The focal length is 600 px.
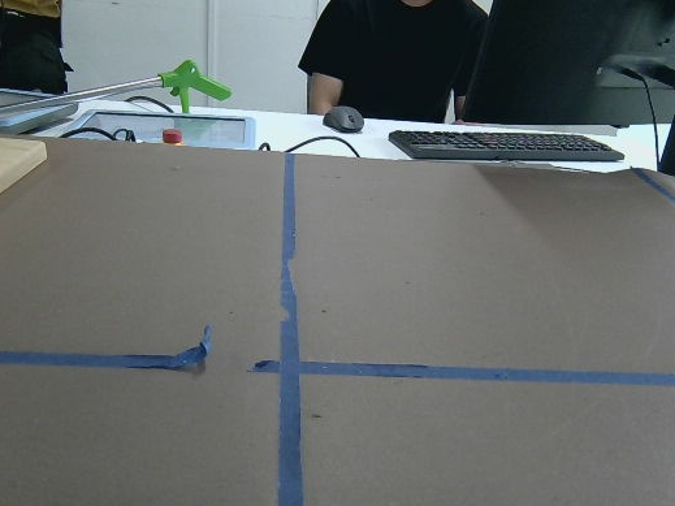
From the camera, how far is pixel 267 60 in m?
2.457

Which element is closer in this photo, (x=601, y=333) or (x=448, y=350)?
(x=448, y=350)

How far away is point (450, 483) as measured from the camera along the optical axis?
24.7 centimetres

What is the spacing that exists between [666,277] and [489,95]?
34.6 centimetres

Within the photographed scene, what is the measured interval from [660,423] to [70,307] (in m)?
0.318

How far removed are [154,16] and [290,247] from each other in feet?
7.277

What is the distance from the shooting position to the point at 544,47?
2.364 feet

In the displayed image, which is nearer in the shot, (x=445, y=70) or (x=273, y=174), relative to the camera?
(x=273, y=174)

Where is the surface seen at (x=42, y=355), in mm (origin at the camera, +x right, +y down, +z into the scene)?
(-148, 51, 296)

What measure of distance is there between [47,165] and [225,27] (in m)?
2.012

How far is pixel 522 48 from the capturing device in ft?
2.325

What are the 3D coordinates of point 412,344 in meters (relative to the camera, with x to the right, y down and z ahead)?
(0.043, 0.052, 0.341)

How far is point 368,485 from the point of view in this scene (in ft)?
0.790

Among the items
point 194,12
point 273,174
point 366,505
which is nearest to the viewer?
point 366,505

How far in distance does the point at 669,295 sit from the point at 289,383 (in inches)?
11.53

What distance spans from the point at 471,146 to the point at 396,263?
745mm

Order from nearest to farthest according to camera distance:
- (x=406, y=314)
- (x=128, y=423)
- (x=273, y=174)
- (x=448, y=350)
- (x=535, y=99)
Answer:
1. (x=128, y=423)
2. (x=448, y=350)
3. (x=406, y=314)
4. (x=273, y=174)
5. (x=535, y=99)

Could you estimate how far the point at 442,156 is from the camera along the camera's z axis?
3.591 ft

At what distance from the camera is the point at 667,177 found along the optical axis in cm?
70.5

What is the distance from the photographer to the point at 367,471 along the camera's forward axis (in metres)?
0.248

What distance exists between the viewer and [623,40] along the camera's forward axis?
2.497ft

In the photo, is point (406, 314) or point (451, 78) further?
point (451, 78)

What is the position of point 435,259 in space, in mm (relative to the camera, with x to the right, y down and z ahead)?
(73, 5, 450)
